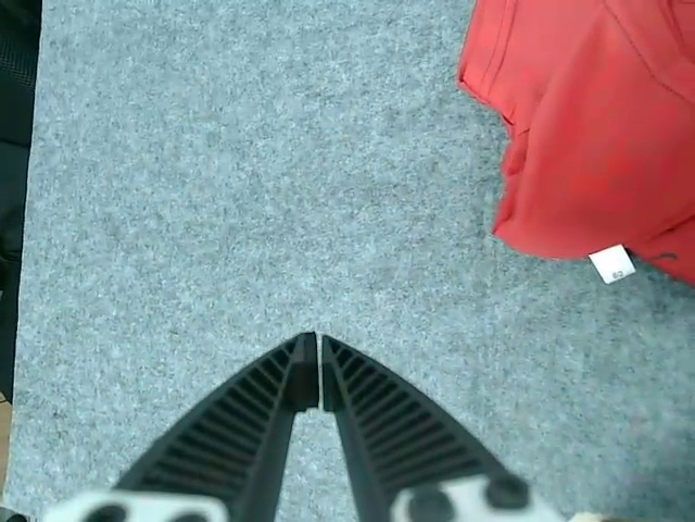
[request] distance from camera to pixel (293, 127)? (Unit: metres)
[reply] I'd say 0.33 m.
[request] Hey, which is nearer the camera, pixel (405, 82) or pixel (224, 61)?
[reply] pixel (405, 82)
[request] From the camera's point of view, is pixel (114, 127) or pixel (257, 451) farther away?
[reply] Pixel (114, 127) is further.
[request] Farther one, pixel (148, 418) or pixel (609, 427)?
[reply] Pixel (148, 418) is more distant.
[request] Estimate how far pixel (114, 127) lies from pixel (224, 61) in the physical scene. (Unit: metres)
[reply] Approximately 0.11 m.
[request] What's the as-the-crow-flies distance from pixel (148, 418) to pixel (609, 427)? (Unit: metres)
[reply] Estimated: 0.30 m.
